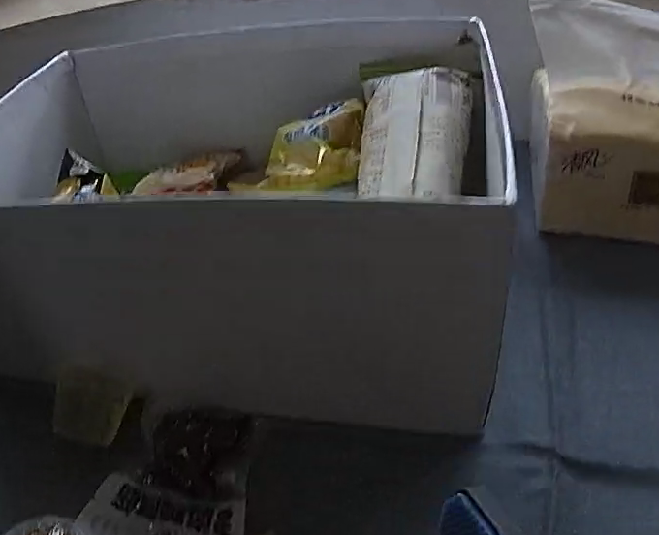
[request] In terms of distance from the camera, does the surface at (637,358) exceed the surface at (478,410)?
1) No
2) Yes
[reply] 2
[request] In terms of distance from the camera, does the surface at (385,428) exceed the surface at (119,153)?
1) No
2) Yes
[reply] 1
[request] In terms of distance from the camera, does the surface at (317,209) exceed the surface at (369,96)?
1) No
2) Yes
[reply] 1
[request] what is distance of the surface at (450,472) to the camera
1) 24 cm
2) 12 cm
[reply] 1
[request] what's the real distance the surface at (450,472) to the surface at (369,96)
1) 21 cm
2) 9 cm
3) 5 cm
4) 13 cm
[reply] 1
[request] I need the actual distance from the surface at (385,428) to the surface at (317,209), not the on-screen one.
1) 12 cm
2) 23 cm
3) 46 cm
[reply] 1
